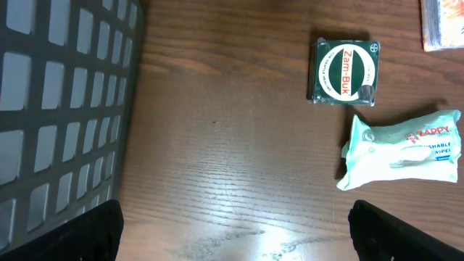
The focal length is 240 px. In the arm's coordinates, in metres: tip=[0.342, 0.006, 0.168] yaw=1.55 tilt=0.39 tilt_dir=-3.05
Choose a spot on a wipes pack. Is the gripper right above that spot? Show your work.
Wipes pack: pixel (409, 149)
Where the gripper would land: (239, 149)
Error right in the image ≈ 0.165 m
Error up in the image ≈ 0.008 m
Image right, in the arm's axes = (cos(yaw), sin(yaw)) = (cos(1.55), sin(1.55)) = (0.021, 1.000)
Image up, in the arm's axes = (-sin(yaw), cos(yaw)) = (-1.000, 0.021)
Move = error right × image right + error up × image up = 0.165 × (0.021, 1.000) + 0.008 × (-1.000, 0.021) = (-0.005, 0.165) m
Goal = tip + move = (0.342, 0.006) + (-0.005, 0.165) = (0.337, 0.171) m
Length of the move = √((-0.005)² + 0.165²) = 0.165 m
Lined up (within 0.02 m)? 0.165 ≥ 0.02, so no
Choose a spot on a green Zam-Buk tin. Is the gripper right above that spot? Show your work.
Green Zam-Buk tin: pixel (344, 64)
Where the gripper would land: (239, 149)
Error right in the image ≈ 0.102 m
Error up in the image ≈ 0.091 m
Image right, in the arm's axes = (cos(yaw), sin(yaw)) = (cos(1.55), sin(1.55)) = (0.021, 1.000)
Image up, in the arm's axes = (-sin(yaw), cos(yaw)) = (-1.000, 0.021)
Move = error right × image right + error up × image up = 0.102 × (0.021, 1.000) + 0.091 × (-1.000, 0.021) = (-0.089, 0.104) m
Goal = tip + move = (0.342, 0.006) + (-0.089, 0.104) = (0.253, 0.110) m
Length of the move = √((-0.089)² + 0.104²) = 0.137 m
Lined up (within 0.02 m)? 0.137 ≥ 0.02, so no
